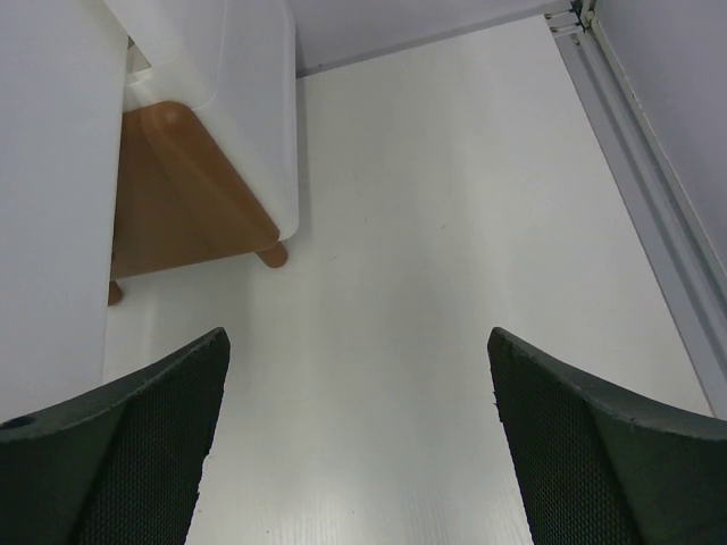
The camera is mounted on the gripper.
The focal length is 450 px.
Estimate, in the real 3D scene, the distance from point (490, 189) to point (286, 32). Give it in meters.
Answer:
0.334 meters
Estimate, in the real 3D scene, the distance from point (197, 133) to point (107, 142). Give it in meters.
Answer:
0.070 meters
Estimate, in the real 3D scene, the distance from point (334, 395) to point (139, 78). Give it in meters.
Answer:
0.337 meters
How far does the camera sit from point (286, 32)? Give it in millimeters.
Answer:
576 millimeters
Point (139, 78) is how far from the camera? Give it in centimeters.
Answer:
28.6 centimeters
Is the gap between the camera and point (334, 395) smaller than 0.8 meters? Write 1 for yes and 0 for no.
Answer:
1
